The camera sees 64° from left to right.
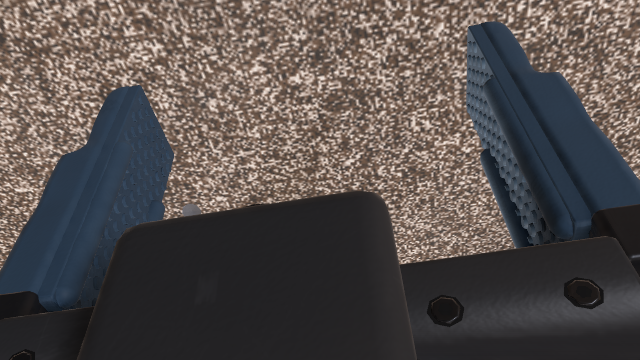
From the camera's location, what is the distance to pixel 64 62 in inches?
8.74

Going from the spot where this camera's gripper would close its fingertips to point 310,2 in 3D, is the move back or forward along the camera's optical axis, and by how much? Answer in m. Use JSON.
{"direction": "forward", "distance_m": 0.051}

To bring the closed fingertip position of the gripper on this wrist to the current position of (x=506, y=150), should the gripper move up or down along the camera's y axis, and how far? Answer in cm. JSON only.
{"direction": "down", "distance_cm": 1.9}

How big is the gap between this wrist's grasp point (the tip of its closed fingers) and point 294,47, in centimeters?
7.2

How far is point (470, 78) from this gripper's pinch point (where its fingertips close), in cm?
4.8

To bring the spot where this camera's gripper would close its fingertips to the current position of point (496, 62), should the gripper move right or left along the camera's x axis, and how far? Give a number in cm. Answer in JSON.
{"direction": "right", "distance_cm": 4.7}

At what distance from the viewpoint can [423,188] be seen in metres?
0.280

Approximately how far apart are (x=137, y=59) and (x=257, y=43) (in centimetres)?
5.3

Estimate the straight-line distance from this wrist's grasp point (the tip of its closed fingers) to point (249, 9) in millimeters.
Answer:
72

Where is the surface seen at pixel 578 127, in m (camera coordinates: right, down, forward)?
(0.052, -0.011, 0.104)

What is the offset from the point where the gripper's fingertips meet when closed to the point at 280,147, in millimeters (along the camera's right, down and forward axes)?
(-16, 9, 101)

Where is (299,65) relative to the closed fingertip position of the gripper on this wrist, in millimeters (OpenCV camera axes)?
(-5, -25, 70)

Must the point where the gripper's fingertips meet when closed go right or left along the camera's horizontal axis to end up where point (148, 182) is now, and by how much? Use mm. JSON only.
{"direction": "left", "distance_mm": 45}

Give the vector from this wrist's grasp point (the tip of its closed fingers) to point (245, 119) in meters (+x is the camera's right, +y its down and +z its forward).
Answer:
(-0.032, -0.003, 0.089)

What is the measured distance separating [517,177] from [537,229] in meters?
0.014

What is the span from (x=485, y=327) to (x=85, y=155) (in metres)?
0.103

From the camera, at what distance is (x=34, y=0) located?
0.666 ft

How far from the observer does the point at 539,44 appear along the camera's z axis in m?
0.223

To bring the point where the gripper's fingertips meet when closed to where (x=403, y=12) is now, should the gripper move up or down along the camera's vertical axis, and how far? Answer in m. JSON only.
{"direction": "up", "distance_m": 0.043}

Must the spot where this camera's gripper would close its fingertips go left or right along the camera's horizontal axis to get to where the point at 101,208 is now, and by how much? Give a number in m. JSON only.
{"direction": "left", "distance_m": 0.045}
